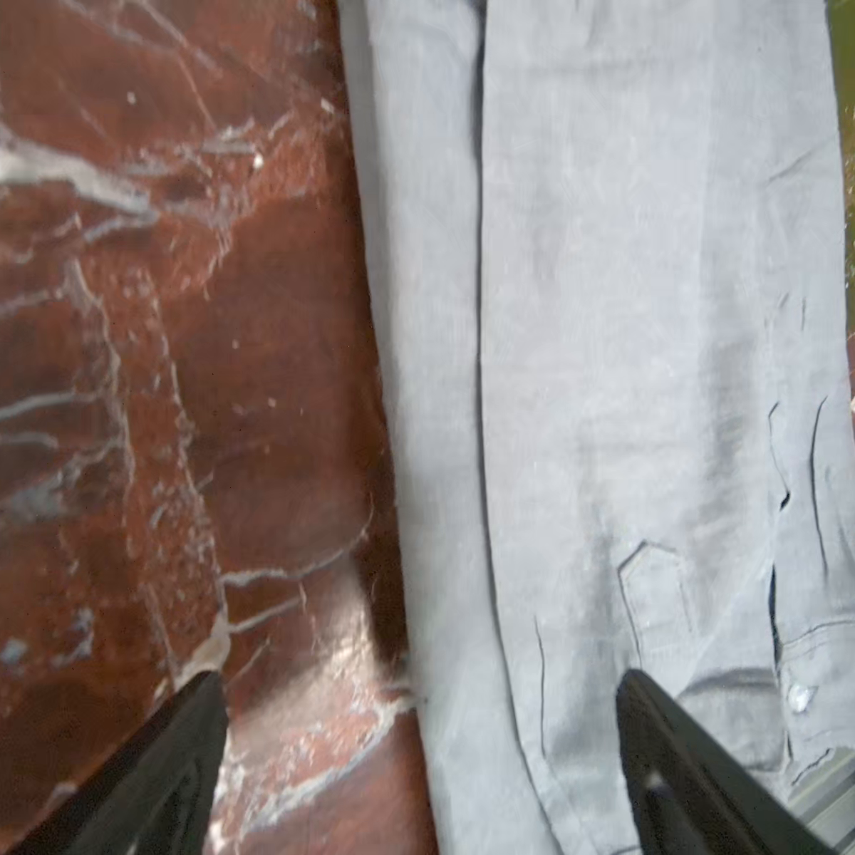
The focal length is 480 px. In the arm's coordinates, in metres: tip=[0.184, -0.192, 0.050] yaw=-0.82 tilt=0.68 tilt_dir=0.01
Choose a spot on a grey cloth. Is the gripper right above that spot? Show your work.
Grey cloth: pixel (601, 152)
Going straight down, the gripper lands at: (340, 626)
Offset right in the picture ≈ 0.081 m
Offset up in the picture ≈ 0.134 m
Picture right, in the arm's axes = (cos(yaw), sin(yaw)) = (cos(-0.82), sin(-0.82)) = (0.682, -0.731)
Picture up, in the arm's axes = (-sin(yaw), cos(yaw)) = (0.731, 0.682)
Move = offset right · picture right + offset up · picture up = 0.081 · (0.682, -0.731) + 0.134 · (0.731, 0.682) = (0.153, 0.032) m
Goal = tip + move = (0.184, -0.192) + (0.153, 0.032) = (0.337, -0.160) m
Distance to move = √(0.153² + 0.032²) = 0.156 m
Lined up (within 0.02 m)? 0.156 ≥ 0.02, so no
